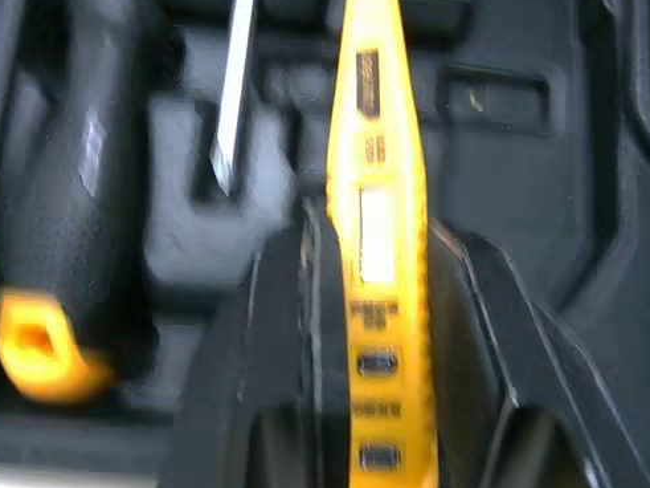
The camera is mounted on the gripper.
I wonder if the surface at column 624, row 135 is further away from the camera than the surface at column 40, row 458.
Yes
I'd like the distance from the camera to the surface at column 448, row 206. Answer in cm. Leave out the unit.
11.2
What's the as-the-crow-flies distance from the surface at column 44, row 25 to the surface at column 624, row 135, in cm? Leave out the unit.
12.4
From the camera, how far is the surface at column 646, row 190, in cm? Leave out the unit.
11.0
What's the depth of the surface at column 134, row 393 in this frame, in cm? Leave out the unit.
10.0
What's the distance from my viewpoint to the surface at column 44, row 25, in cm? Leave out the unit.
10.6
